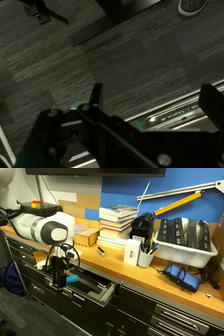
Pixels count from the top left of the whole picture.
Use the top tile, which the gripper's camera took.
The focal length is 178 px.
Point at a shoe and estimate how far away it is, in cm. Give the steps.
Position in the image: (192, 3)
Edge pixels: (178, 5), (205, 5)
Apparent size = 205 − 178 = 27 px
Actual size ≈ 13.2 cm
Distance = focal length × actual size / apparent size = 178 × 13.2 / 27 = 87.0 cm
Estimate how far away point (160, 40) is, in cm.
97.4
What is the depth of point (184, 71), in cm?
96.8
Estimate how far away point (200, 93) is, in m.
0.160
